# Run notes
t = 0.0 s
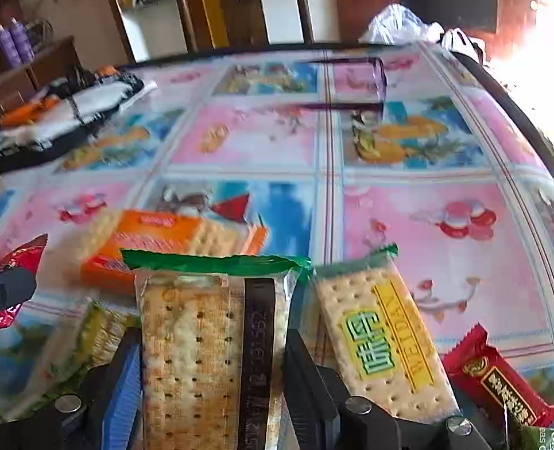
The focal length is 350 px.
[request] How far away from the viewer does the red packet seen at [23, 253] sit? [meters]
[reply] 0.148 m
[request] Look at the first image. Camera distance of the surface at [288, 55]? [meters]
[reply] 0.497 m
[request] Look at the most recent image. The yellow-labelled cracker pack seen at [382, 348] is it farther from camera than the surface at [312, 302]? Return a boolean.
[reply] False
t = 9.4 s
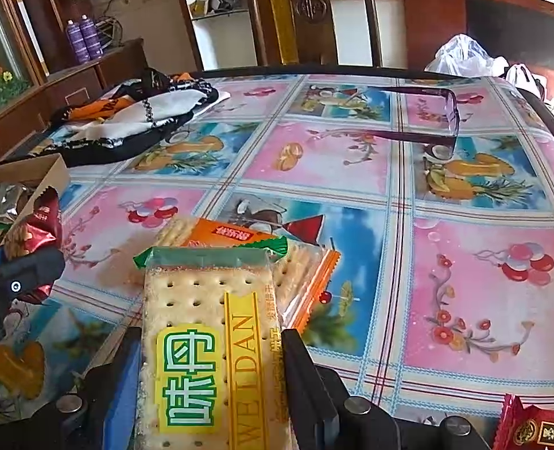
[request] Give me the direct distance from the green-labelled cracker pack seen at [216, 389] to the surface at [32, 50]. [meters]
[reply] 1.566 m
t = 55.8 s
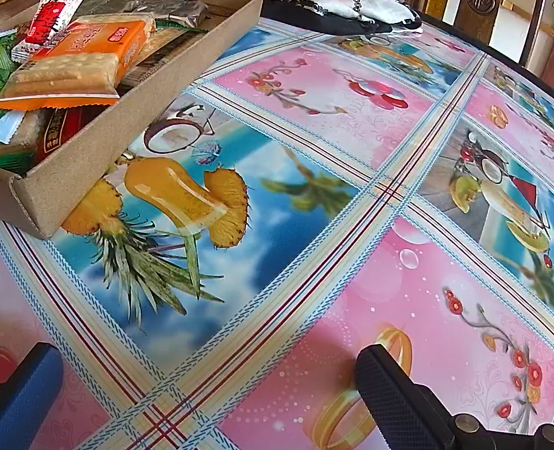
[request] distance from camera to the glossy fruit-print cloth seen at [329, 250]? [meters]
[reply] 0.146 m
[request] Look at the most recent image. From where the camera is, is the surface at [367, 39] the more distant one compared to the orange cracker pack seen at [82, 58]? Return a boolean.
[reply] True
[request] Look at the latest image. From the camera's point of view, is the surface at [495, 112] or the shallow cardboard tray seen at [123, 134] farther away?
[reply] The surface at [495, 112]
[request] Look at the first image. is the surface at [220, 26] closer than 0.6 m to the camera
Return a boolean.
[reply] False
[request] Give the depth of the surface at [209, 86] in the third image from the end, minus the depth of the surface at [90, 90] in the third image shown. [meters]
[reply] 0.295 m
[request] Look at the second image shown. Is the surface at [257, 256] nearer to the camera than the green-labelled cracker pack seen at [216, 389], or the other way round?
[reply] The green-labelled cracker pack seen at [216, 389]
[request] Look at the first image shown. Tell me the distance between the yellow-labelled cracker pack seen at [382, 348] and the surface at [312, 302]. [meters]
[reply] 0.054 m
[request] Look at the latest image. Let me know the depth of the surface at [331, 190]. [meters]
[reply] 0.169 m
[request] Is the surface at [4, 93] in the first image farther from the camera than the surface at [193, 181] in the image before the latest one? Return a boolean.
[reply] True
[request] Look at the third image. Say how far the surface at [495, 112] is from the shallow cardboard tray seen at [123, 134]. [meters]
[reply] 0.321 m
